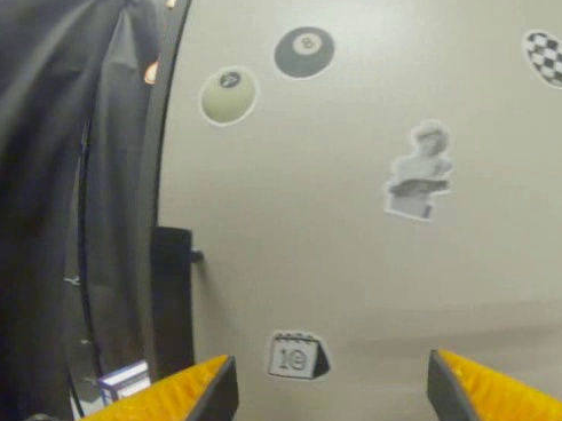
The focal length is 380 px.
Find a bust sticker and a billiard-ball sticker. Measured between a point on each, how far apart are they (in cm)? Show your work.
Bust sticker: pixel (420, 172), depth ≈ 21.6 cm
Billiard-ball sticker: pixel (303, 52), depth ≈ 24.3 cm
Difference across the image ≈ 12.7 cm
Depth difference = 24.3 − 21.6 = 2.7 cm
Total distance = √(difference across the image² + depth difference²) = √(12.7² + 2.7²) = 13.0 cm
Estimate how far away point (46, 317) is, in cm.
64.1
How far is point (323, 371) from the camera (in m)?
0.234
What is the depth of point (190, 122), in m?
0.274
